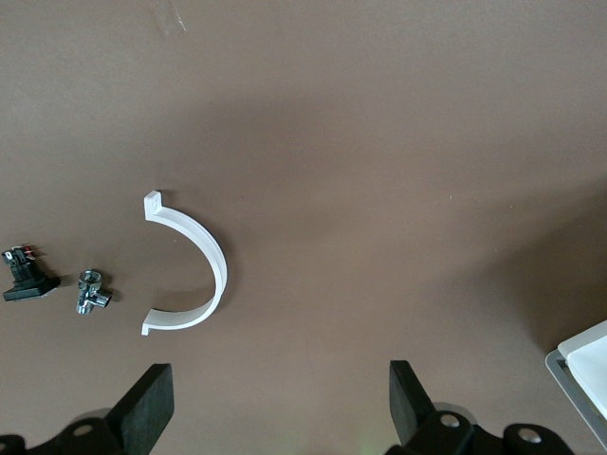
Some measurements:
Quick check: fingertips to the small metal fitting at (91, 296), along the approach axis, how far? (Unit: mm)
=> 283 millimeters
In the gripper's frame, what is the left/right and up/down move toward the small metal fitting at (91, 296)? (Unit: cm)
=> Left: 25.6 centimeters / down: 4.3 centimeters
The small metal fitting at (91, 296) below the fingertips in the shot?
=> No
